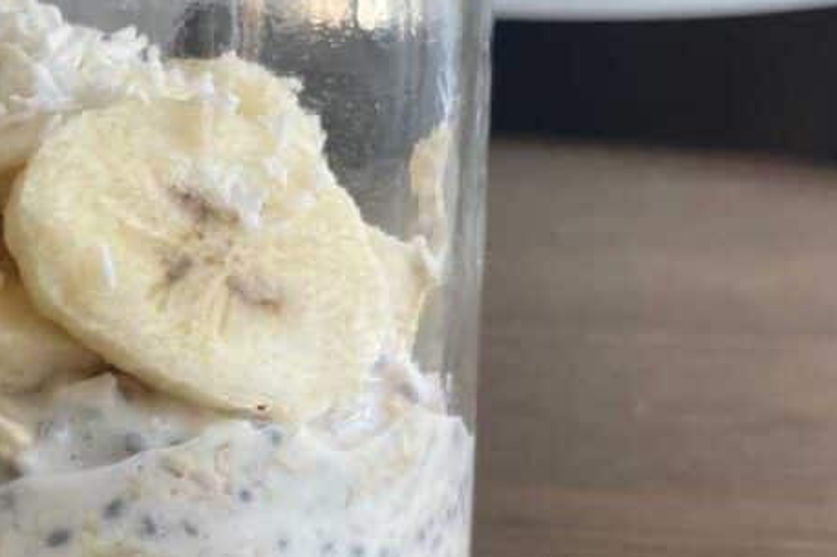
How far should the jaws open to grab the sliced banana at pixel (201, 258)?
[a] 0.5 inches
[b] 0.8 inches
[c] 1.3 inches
c

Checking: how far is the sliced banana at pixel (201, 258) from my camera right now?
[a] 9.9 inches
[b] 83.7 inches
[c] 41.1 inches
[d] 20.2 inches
a

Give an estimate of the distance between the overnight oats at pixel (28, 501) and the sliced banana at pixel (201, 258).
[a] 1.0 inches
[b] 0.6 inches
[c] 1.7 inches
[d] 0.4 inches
a

